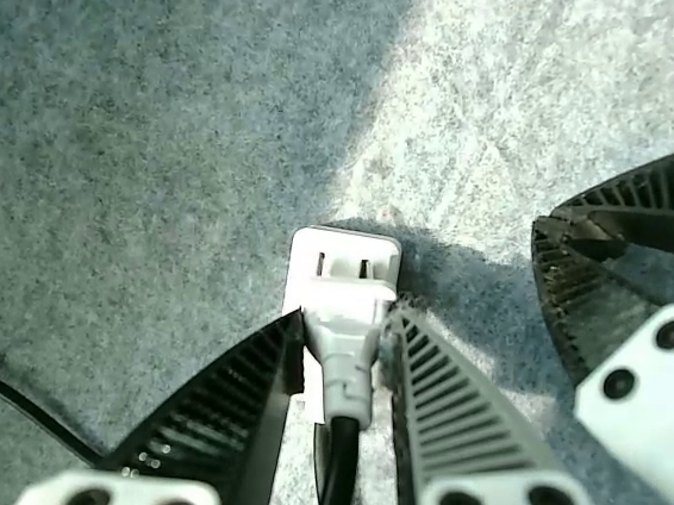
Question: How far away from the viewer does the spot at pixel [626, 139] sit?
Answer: 14.4 centimeters

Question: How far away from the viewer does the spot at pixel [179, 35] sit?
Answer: 16.6 centimeters

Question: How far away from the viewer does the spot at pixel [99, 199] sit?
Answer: 18.0 centimeters

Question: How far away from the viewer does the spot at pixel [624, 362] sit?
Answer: 7.9 centimeters

